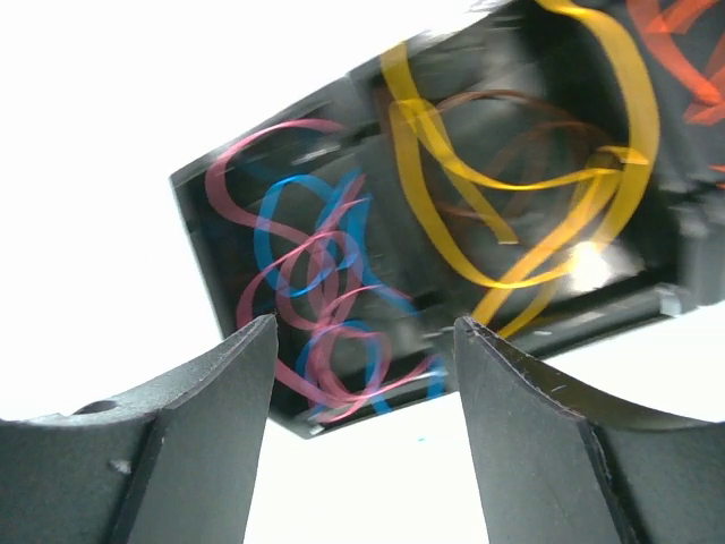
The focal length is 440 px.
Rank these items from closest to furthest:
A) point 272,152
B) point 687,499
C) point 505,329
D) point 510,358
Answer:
point 687,499
point 510,358
point 505,329
point 272,152

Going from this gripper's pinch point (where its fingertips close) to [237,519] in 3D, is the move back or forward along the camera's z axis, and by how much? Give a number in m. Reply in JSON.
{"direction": "back", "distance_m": 0.044}

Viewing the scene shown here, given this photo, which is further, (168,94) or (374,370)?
(168,94)

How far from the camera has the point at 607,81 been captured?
0.639 feet

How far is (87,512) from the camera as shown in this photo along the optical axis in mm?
56

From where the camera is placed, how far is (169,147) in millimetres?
356

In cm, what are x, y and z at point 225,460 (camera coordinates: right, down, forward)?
(-3.0, 4.2, 9.7)

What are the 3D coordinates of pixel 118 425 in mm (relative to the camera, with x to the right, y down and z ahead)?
(-34, 21, 61)

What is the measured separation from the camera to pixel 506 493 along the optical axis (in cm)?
9.2

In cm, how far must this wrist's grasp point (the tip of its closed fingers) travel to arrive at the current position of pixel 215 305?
13.9

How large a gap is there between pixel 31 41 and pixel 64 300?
0.789 feet

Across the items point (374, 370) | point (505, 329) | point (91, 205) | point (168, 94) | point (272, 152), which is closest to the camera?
point (505, 329)

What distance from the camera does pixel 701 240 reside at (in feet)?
0.598

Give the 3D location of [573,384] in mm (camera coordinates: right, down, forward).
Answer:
(42, 23, 86)

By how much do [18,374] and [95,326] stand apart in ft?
0.347

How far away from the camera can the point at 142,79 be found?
36.5 cm

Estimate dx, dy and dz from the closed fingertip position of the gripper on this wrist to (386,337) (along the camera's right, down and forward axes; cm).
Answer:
(1.9, 2.7, 14.7)

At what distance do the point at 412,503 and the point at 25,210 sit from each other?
42.1cm

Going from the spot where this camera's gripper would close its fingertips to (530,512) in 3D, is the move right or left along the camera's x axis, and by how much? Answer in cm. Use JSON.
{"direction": "right", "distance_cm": 3.2}

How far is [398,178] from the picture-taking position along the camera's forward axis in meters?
0.219

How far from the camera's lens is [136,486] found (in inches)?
2.40

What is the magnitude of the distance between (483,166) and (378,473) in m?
0.217

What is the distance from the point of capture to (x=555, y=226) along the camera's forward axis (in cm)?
26.4

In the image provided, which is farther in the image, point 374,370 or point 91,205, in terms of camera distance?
point 91,205

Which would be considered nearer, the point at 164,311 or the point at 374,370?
the point at 374,370

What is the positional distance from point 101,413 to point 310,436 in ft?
0.730

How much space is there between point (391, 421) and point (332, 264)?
11.4cm
